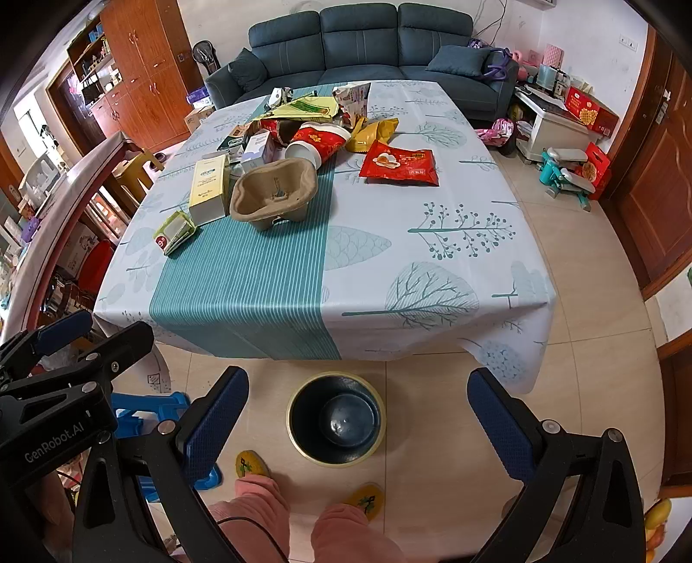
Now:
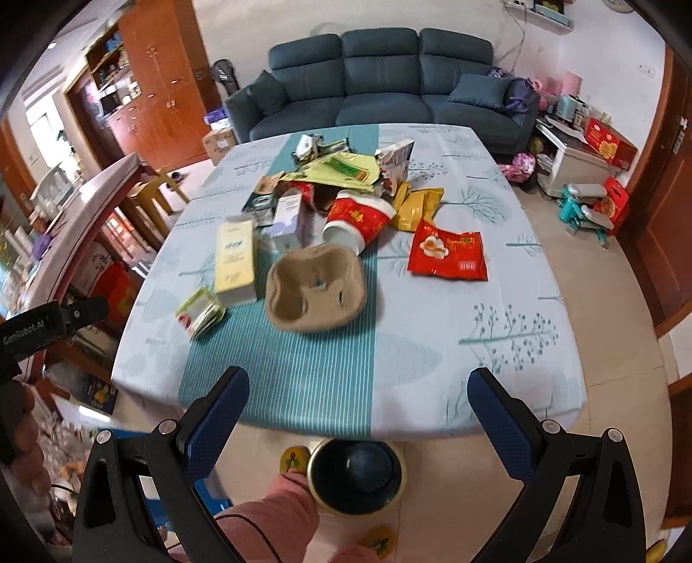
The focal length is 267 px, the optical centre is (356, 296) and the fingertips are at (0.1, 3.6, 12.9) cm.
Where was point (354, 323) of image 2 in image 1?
[309, 219]
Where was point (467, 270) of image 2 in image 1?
[416, 175]
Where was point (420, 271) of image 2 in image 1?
[372, 177]
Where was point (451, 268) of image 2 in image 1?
[402, 174]
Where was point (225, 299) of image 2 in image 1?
[197, 218]
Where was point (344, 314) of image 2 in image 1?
[297, 201]
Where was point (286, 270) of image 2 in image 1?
[251, 183]
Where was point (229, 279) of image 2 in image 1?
[202, 195]
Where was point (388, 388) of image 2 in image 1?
[337, 269]
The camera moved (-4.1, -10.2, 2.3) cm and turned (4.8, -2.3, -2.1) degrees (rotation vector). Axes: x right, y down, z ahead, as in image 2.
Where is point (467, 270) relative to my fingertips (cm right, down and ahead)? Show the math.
In image 1: (416, 175)
Lens distortion: too large to triangulate
Depth ≈ 32.7 cm
Right of the camera ≈ 14.4 cm
Down from the camera ≈ -3.3 cm
Offset = (right, down, depth) − fingertips = (14.4, -3.3, 32.7) − (0.1, 3.6, 12.9) = (14.3, -6.9, 19.8) cm
Between the fingers? no
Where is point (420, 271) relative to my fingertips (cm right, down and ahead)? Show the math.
In image 1: (372, 177)
Lens distortion: too large to triangulate
Depth ≈ 32.9 cm
Right of the camera = (x − centre x) × depth / focal length = (420 − 356) × 32.9 / 267 = 7.9 cm
Down from the camera = (y − centre y) × depth / focal length = (271 − 296) × 32.9 / 267 = -3.1 cm
Offset = (right, down, depth) − fingertips = (7.9, -3.1, 32.9) − (0.1, 3.6, 12.9) = (7.8, -6.7, 20.0) cm
Between the fingers? no
